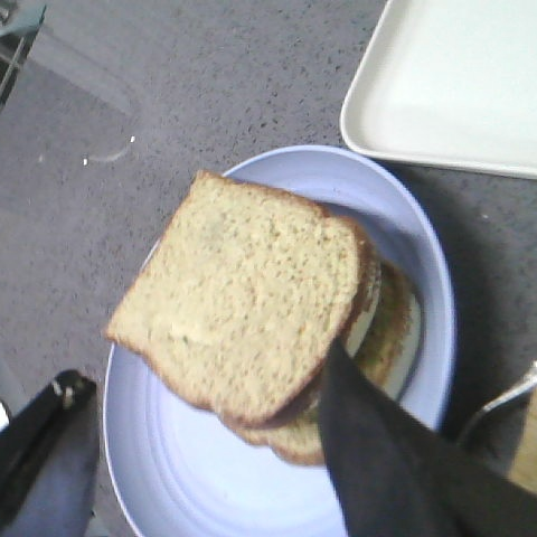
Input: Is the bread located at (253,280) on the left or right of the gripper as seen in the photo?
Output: Right
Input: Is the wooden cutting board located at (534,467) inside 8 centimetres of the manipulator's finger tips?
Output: No
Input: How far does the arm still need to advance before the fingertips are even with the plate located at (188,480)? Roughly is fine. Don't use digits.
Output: Fifteen centimetres
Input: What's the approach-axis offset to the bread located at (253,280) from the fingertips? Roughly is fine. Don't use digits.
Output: Thirteen centimetres
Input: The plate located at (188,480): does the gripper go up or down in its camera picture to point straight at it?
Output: Down
